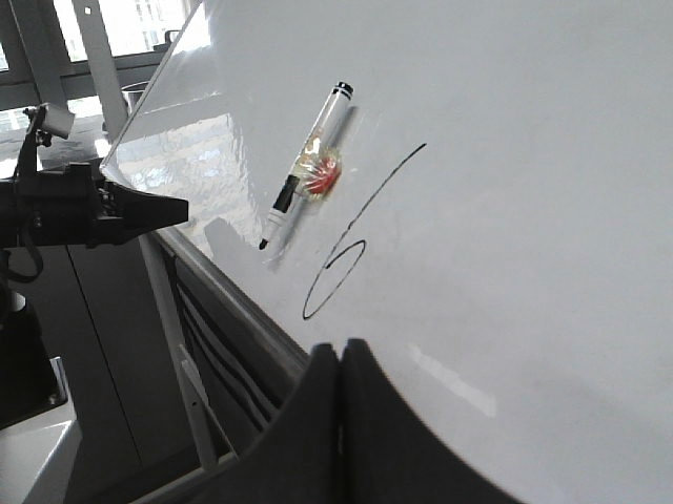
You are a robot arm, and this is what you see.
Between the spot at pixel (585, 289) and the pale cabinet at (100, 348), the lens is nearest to the spot at pixel (585, 289).
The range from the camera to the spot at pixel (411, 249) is 12.2 inches.
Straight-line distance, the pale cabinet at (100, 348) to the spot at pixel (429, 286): 40.1 inches.
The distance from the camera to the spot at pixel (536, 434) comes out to 8.6 inches.
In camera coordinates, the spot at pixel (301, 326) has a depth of 13.6 inches.
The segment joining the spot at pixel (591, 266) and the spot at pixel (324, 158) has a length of 8.4 inches.
